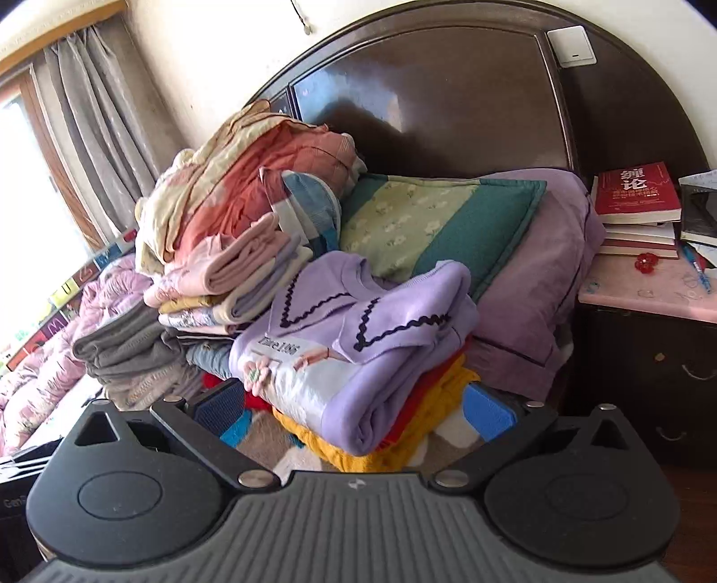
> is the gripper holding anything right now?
No, the gripper is open with nothing between its fingers.
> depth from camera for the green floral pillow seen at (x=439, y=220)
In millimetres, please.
477 mm
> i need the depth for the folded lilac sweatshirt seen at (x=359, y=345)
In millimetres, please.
276 mm
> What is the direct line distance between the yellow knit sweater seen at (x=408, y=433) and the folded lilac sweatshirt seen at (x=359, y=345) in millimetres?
108 mm
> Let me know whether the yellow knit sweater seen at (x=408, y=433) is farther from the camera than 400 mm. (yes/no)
no
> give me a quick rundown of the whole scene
A bed with a dark curved headboard is covered in piles of folded clothes, with pillows behind them. A dark nightstand with books on it stands to the right, and a window with grey curtains is on the left. The black gripper is in the foreground.
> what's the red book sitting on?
It's on top of other books on the nightstand.
